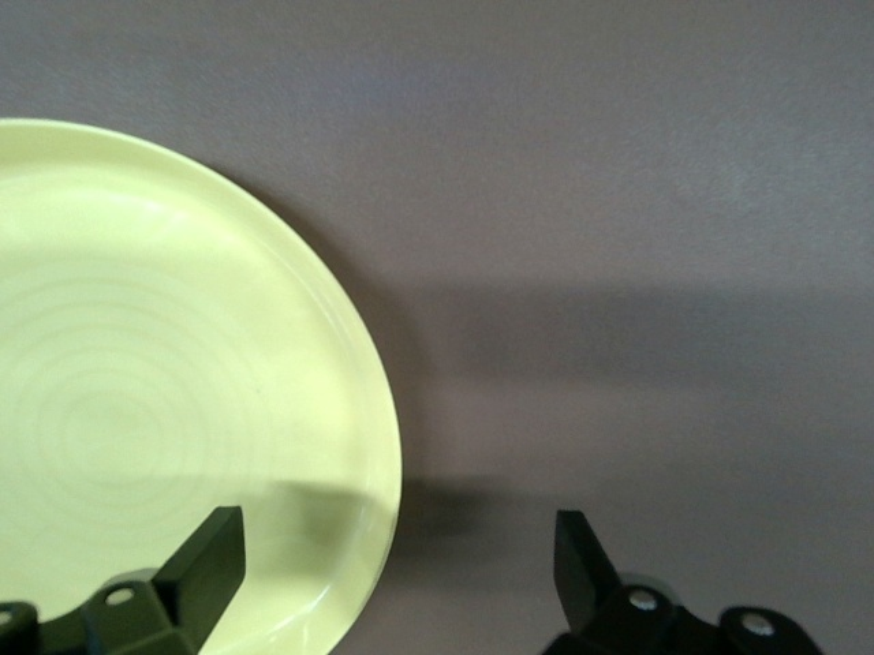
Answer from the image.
Aligning the fingers with the yellow plate at (193, 369), as seen in the wrist camera, takes a vertical move of 1.9 inches up.
The lateral correction needed for the yellow plate at (193, 369) is to the left.
